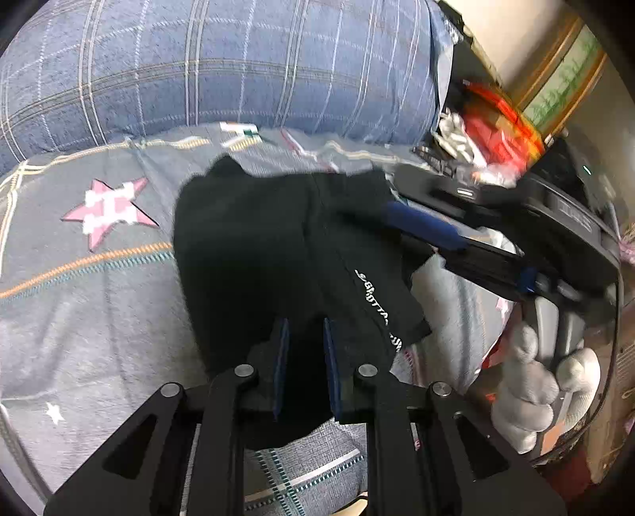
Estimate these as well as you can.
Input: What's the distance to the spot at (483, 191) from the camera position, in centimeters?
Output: 10.0 centimeters
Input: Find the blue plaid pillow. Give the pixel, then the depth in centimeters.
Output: (222, 67), 25.7 centimeters
